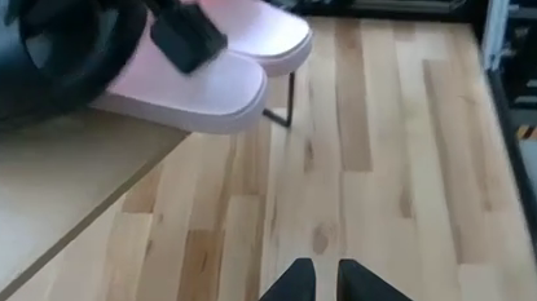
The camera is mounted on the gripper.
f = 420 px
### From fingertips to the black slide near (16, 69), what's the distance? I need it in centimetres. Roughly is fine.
About 25 centimetres.

